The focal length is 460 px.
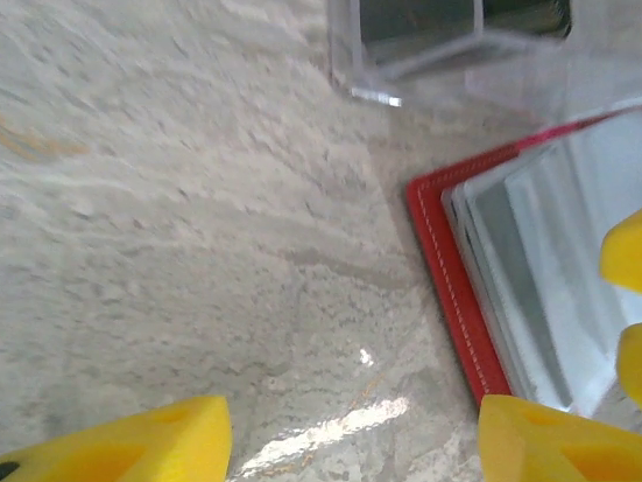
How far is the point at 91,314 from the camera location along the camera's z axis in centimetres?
11.1

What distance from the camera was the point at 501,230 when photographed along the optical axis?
0.16m

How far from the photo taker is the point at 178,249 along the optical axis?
121mm

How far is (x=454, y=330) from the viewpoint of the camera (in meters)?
0.15

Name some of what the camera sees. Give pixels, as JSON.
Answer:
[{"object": "clear box", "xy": [470, 37]}]

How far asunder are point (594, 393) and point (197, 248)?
6.28 inches

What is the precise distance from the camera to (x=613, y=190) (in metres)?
0.19

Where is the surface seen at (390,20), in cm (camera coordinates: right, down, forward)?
(2.3, -7.2, 15.0)

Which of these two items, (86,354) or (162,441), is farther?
(86,354)

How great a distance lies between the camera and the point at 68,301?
0.11 meters

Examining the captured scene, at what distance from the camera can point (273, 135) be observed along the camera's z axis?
135 mm

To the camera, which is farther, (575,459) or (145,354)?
(145,354)

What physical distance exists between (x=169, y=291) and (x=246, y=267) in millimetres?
21

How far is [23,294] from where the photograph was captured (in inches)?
4.17

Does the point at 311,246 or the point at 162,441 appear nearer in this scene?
the point at 162,441

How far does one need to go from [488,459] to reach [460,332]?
74mm

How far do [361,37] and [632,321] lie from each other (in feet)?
0.53

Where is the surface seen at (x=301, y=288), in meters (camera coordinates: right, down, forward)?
(-0.006, 0.014, 0.136)
